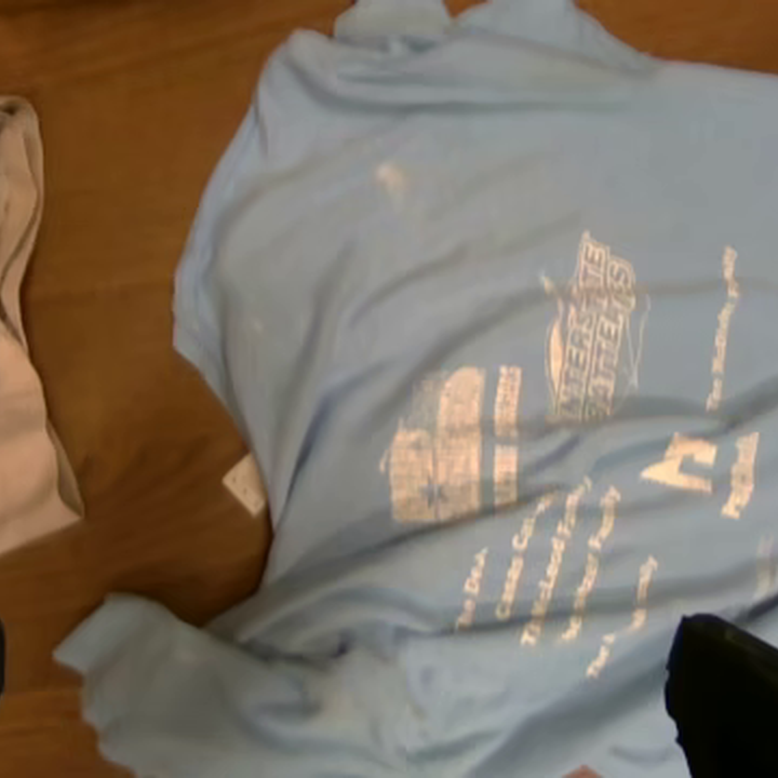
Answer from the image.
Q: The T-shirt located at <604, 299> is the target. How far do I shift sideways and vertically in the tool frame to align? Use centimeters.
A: right by 15 cm and down by 6 cm
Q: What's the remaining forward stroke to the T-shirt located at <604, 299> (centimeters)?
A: 32 cm
